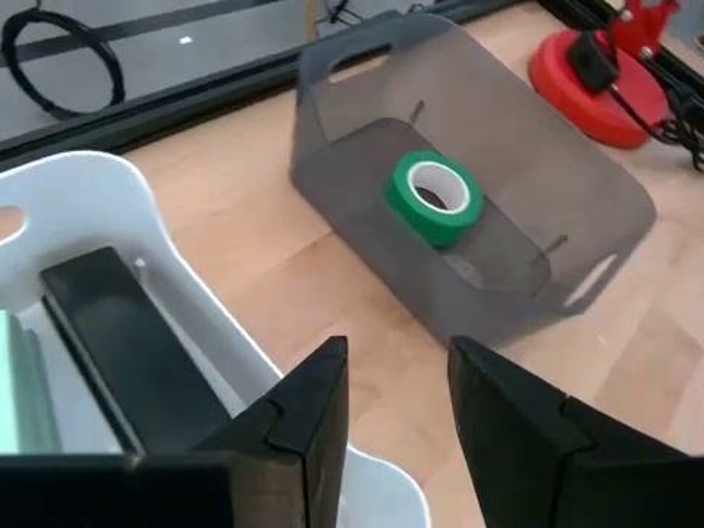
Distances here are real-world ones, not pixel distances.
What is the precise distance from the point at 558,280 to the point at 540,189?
6.5 cm

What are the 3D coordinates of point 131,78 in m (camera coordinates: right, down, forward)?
(-0.682, -0.573, 1.461)

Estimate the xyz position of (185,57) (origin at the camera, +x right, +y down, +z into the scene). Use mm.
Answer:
(-553, -684, 1575)

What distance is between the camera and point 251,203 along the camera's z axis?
0.968 ft

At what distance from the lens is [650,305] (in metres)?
0.353

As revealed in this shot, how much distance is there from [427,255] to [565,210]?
133 millimetres

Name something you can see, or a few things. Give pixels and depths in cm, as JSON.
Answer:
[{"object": "black stapler", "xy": [122, 343], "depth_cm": 17.9}, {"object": "grey bin", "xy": [568, 162], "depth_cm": 30.9}, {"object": "green tape roll", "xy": [434, 198], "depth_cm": 32.3}, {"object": "white bin", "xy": [100, 203], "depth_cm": 19.5}]

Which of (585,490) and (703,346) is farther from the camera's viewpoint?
(703,346)

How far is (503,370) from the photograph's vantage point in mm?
85

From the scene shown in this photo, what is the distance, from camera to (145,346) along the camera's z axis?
18.0cm

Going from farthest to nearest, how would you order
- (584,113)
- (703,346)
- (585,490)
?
1. (584,113)
2. (703,346)
3. (585,490)

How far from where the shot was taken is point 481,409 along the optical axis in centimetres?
8.4

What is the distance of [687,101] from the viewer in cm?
50.1

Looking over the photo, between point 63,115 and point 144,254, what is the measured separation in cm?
135.0

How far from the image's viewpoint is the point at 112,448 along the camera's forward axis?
202 millimetres

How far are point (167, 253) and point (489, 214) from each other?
0.236m

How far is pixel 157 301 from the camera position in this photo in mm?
228

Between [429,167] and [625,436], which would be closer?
[625,436]
